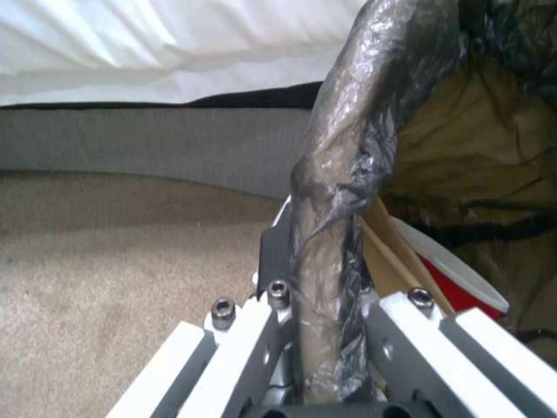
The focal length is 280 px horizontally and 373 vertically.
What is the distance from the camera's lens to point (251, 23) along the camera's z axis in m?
0.266

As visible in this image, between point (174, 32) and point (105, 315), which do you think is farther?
point (105, 315)

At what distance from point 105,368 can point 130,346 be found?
39 mm

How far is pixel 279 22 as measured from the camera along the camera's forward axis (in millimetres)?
268

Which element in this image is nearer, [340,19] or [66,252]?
[340,19]

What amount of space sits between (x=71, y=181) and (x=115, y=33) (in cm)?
41.5

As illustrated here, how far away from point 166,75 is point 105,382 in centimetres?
33.8

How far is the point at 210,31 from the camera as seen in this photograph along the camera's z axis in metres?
0.263

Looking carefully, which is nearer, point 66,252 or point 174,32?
point 174,32

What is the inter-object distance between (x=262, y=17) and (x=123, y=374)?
0.406 metres

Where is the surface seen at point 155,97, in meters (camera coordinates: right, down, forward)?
(-0.129, -0.093, 0.304)

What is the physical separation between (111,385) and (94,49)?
1.111 ft

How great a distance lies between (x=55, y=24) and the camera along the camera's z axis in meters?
0.258

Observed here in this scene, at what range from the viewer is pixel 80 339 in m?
0.431

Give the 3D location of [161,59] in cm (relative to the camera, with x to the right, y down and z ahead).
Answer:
(-11.1, -11.1, 27.3)

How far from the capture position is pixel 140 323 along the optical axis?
0.448 metres

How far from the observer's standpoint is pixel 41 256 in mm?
489

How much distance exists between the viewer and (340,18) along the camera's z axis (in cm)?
27.1

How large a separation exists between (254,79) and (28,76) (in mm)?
237

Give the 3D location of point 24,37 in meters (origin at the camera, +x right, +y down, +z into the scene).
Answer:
(-0.234, -0.122, 0.264)

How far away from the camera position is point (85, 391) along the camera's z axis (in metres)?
0.401
